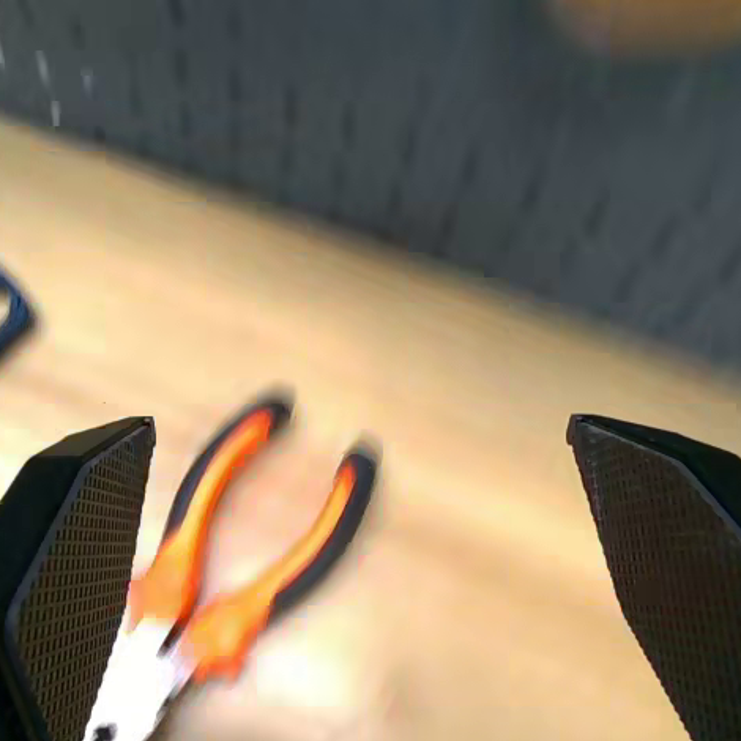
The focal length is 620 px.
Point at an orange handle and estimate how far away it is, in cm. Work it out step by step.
Pixel: (218, 639)
Edges: (194, 668), (376, 475)
Span in the image = sqrt((376 - 194)**2 + (668 - 475)**2) = 265 px
Real span ~ 8.7 cm
Depth = focal length * real span / span in the image = 620 * 8.7 / 265 = 20.4 cm
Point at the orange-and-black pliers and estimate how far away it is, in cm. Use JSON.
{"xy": [172, 645], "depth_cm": 18.4}
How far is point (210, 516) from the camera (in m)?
0.208
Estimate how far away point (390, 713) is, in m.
0.189
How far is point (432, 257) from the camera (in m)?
0.272
